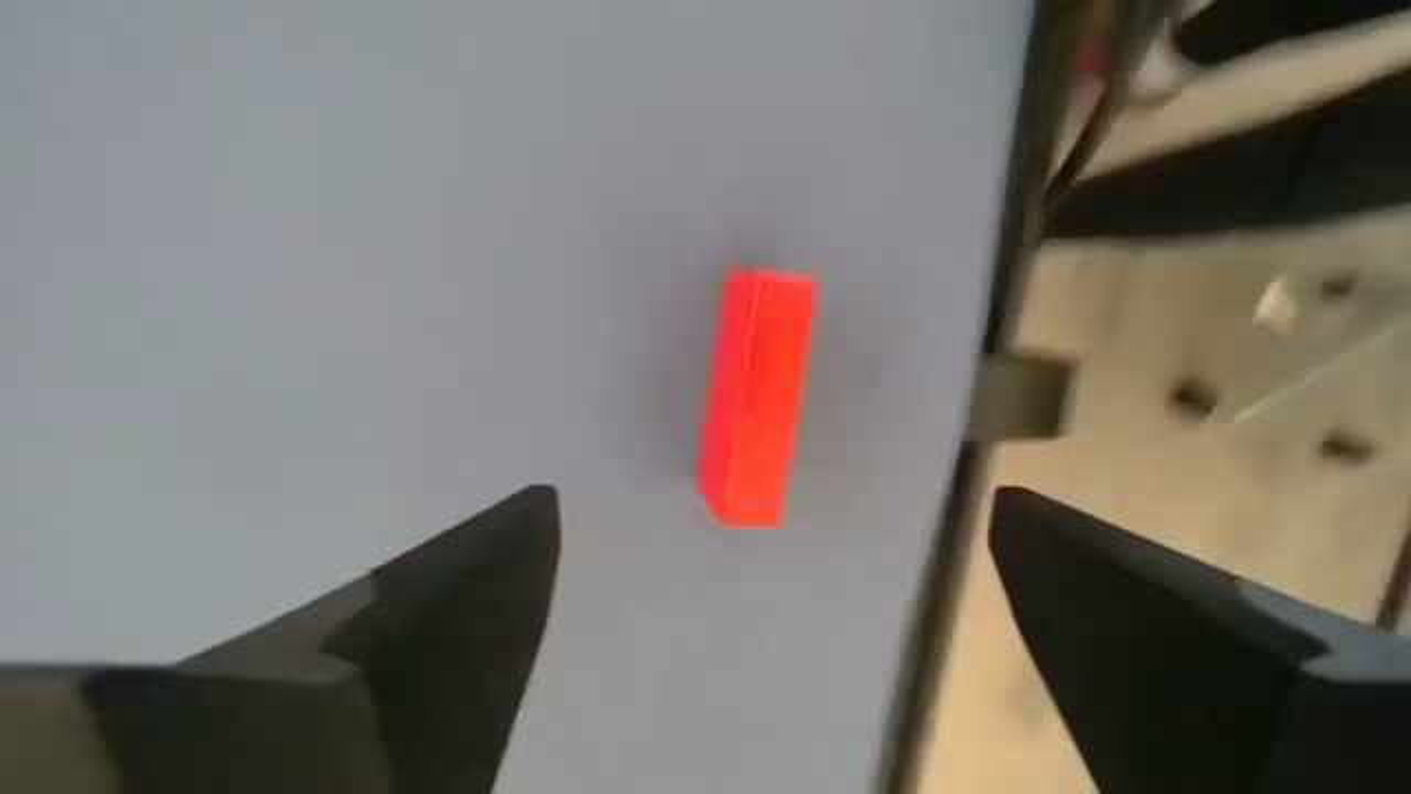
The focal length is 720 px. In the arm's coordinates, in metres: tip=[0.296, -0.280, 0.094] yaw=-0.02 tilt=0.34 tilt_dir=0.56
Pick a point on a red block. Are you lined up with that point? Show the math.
Red block: pixel (757, 398)
Spot straight below the gripper: (656, 422)
Offset right in the picture ≈ 0.020 m
Offset up in the picture ≈ 0.009 m
Picture right, in the arm's axes = (cos(yaw), sin(yaw)) = (cos(-0.02), sin(-0.02)) = (1.000, -0.020)
Picture up, in the arm's axes = (-sin(yaw), cos(yaw)) = (0.020, 1.000)
Move = offset right * picture right + offset up * picture up = 0.020 * (1.000, -0.020) + 0.009 * (0.020, 1.000) = (0.020, 0.009) m
New position = tip + move = (0.296, -0.280) + (0.020, 0.009) = (0.316, -0.271) m
Distance to move = sqrt(0.020^2 + 0.009^2) = 0.022 m
Lined up (within 0.02 m)? 0.022 >= 0.02, so no
